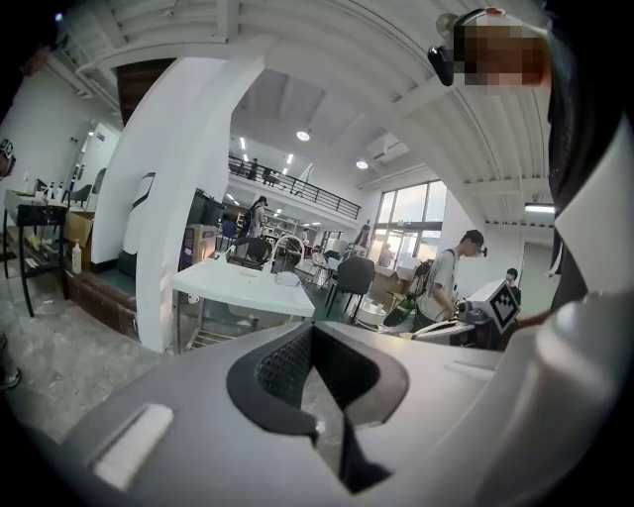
> Is the sink table at (233, 281) nearer to the point the photo was taken from than the point at (324, 256)? Write 1 for yes and 0 for no.
1
> Of the two, the point at (298, 173) and the point at (250, 214), which one is farther back? Tell me briefly.
the point at (298, 173)
> Camera distance of the point at (386, 142)? Tell me briefly.
Roughly 425 cm from the viewpoint.
